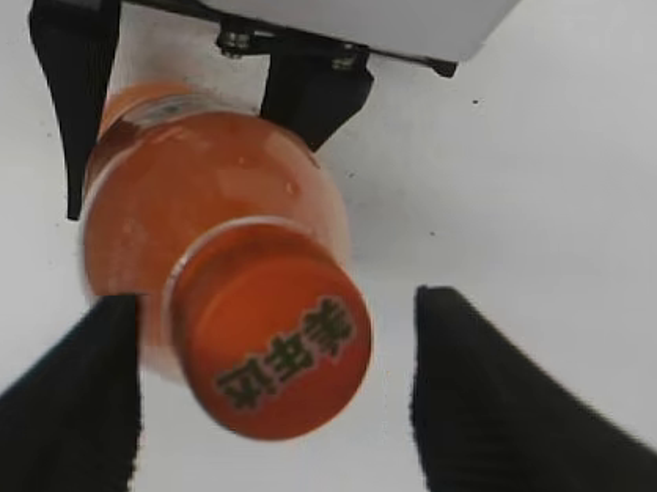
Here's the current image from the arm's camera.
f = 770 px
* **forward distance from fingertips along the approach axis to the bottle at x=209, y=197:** 2.6 cm
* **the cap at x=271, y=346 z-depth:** 11.2 cm
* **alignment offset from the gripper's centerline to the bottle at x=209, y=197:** Left: 1.2 cm; up: 1.5 cm
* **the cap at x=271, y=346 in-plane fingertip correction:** Left: 0.2 cm; up: 0.6 cm
